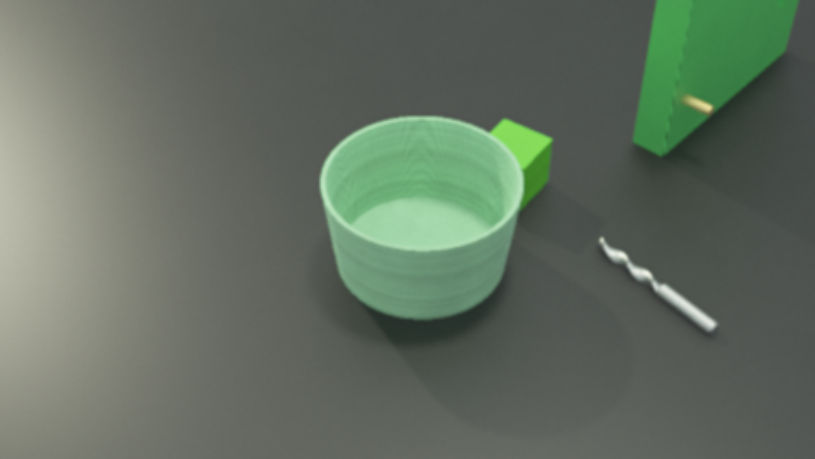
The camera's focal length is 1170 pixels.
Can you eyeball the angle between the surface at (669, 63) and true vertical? 0 degrees
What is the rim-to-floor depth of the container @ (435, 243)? 60 mm
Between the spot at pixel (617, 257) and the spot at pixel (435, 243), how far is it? 114 mm
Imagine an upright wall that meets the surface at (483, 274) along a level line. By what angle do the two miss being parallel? 7 degrees
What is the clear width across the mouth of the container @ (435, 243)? 116 mm
